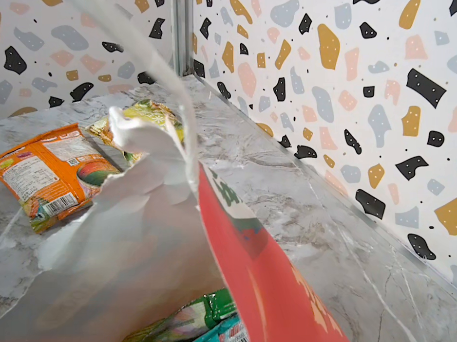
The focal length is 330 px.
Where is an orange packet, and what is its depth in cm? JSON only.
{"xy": [53, 171], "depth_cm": 43.6}
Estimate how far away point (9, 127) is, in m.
0.532
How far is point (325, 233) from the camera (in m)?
0.494
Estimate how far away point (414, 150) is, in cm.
46.4
